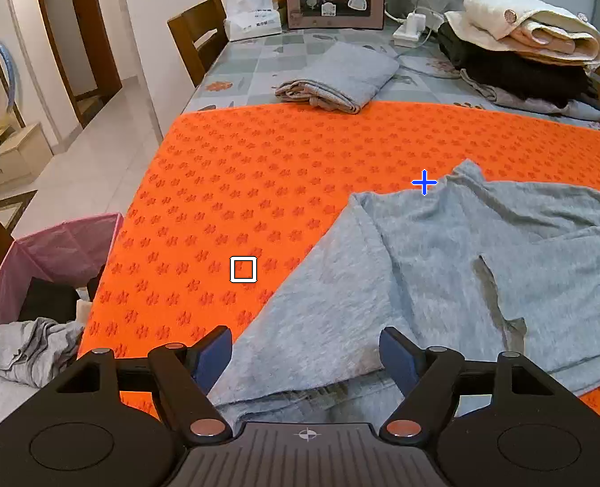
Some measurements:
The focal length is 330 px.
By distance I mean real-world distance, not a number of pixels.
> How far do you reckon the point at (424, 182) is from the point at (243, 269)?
194mm
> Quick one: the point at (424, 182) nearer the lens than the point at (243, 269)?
No
